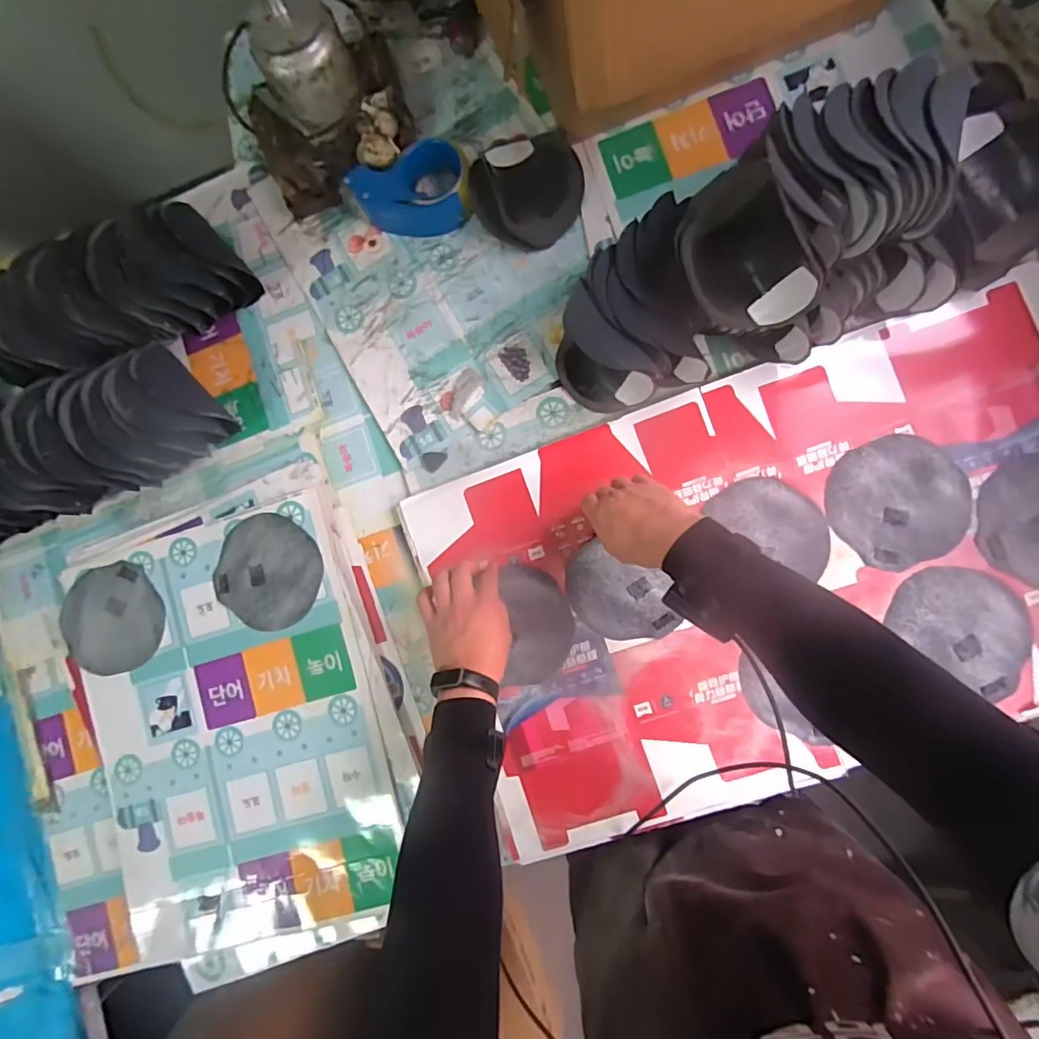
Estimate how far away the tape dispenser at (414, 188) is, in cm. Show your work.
Edges: (343, 185), (465, 185)
Real span ≈ 15.9 cm
Span in pixels = 465 − 343 = 122 px
Focal length ≈ 520 px
Depth = focal length × real span ÷ span in pixels = 520 × 15.9 ÷ 122 = 67.8 cm
